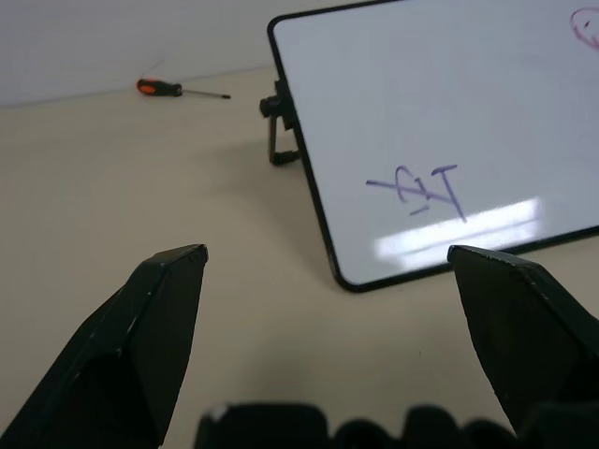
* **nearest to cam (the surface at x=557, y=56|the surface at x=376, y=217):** surface at x=376, y=217
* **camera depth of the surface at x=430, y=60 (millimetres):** 266
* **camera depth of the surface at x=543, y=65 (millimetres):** 271
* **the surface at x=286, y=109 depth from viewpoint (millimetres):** 246
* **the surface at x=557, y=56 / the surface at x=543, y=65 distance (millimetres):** 15
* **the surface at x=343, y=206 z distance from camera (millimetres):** 228
